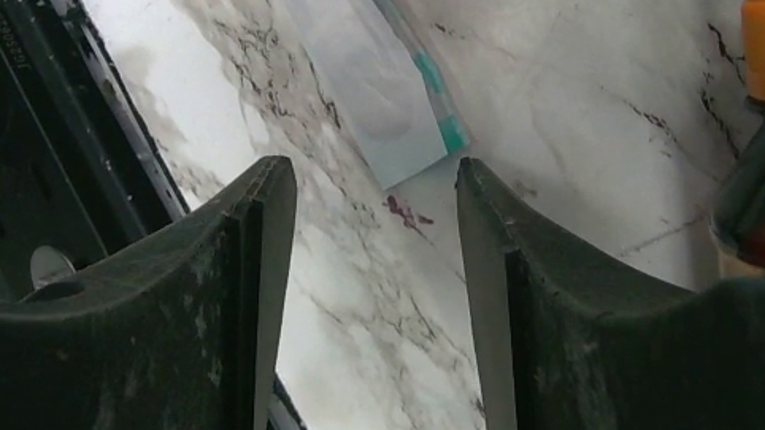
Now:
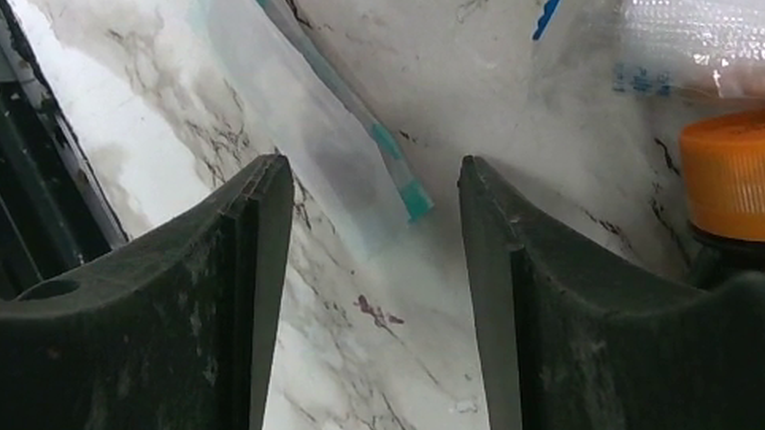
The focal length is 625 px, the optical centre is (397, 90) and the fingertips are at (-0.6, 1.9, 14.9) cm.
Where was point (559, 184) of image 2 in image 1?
[602, 78]
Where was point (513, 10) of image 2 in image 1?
out of view
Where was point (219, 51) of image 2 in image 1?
out of view
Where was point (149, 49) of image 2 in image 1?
out of view
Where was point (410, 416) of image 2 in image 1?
[437, 317]
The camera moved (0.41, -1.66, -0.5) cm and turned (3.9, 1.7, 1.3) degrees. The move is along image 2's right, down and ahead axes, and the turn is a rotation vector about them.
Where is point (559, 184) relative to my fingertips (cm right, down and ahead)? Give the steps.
Match in image 1: (602, 78)
Lens distortion: small
Without the rotation = (602, 78) rotated by (-3.9, -1.7, -1.3) degrees = (582, 116)
Disparity in y = 116 - 184 = -68 px
Pixels from centre = 116 - 90 = 26 px
Depth = (focal length * move down - pixels from centre * move ahead) / disparity = (625 * (-1.66) - 26 * (-0.5)) / (-68) = (-1037.5 - (-13)) / (-68) = -1024.5 / (-68) = 15.1 cm
Right of the camera = (x - centre x) * depth / focal length = (559 - 397) * 15.1 / 625 = 3.9 cm
Down from the camera = (y - centre y) * depth / focal length = (184 - 90) * 15.1 / 625 = 2.3 cm
Offset = (right, down, depth) - fingertips = (3.9, 2.3, 15.1) - (-0.6, 1.9, 14.9) = (4.5, 0.4, 0.2) cm
Is that point where the fingertips would close? maybe
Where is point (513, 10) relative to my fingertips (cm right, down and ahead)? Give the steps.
Match in image 1: out of view, so can't triangulate
Depth: about 14.3 cm
Right of the camera = (x - centre x) * depth / focal length = (513 - 397) * 14.3 / 625 = 2.7 cm
Down from the camera = (y - centre y) * depth / focal length = (10 - 90) * 14.3 / 625 = -1.8 cm
Offset = (right, down, depth) - fingertips = (2.7, -1.8, 14.3) - (-0.6, 1.9, 14.9) = (3.3, -3.7, -0.6) cm
Is that point where the fingertips would close? no
